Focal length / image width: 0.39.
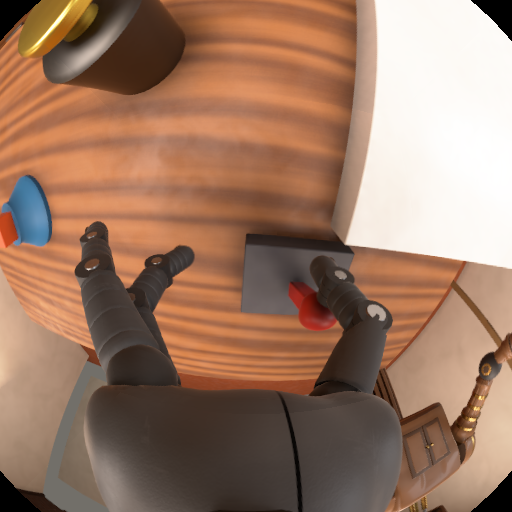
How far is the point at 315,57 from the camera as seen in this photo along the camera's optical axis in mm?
109

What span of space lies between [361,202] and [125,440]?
0.179 metres

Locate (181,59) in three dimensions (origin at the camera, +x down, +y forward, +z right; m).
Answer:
(-0.173, 0.108, -0.066)

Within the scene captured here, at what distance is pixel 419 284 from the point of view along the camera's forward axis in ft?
0.802

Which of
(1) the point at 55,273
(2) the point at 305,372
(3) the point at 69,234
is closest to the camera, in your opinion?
(3) the point at 69,234

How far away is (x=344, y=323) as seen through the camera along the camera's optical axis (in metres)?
0.094

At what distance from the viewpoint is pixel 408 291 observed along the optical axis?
9.87 inches

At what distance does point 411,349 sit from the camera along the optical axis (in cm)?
186.0

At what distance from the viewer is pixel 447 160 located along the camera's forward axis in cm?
11.3

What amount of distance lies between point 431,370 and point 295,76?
110.26 inches

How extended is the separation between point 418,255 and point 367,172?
0.579 feet

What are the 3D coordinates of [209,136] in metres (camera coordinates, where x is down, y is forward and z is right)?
(-0.104, 0.151, -0.040)

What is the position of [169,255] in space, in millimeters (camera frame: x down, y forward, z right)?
(0, 116, -53)

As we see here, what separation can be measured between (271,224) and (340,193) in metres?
0.074

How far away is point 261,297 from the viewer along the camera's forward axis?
212 millimetres

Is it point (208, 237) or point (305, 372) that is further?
point (305, 372)

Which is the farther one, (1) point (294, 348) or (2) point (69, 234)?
(1) point (294, 348)

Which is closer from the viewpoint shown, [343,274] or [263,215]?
[343,274]

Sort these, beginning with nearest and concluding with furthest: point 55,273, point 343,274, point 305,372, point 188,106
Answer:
point 343,274
point 188,106
point 55,273
point 305,372

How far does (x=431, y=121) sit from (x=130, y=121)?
274 millimetres

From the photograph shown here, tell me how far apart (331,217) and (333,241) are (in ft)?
0.088

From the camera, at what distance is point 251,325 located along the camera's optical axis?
27.5 cm

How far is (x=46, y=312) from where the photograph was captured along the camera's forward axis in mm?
299
